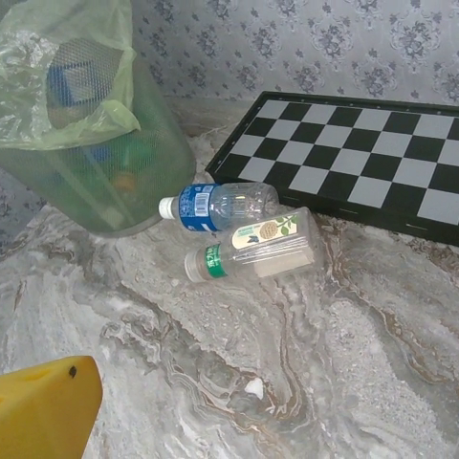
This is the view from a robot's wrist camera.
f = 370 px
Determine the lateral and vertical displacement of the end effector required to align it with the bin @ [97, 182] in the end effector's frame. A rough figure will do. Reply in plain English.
The sideways and vertical offset from the gripper's axis to the bin @ [97, 182] is 23 centimetres to the left and 7 centimetres down.
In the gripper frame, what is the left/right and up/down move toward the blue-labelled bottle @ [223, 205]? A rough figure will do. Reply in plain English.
Go 7 centimetres to the left and 10 centimetres down.
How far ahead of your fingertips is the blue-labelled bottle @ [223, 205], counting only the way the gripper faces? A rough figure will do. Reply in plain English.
About 36 centimetres along the axis.
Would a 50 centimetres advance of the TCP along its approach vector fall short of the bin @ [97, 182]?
no
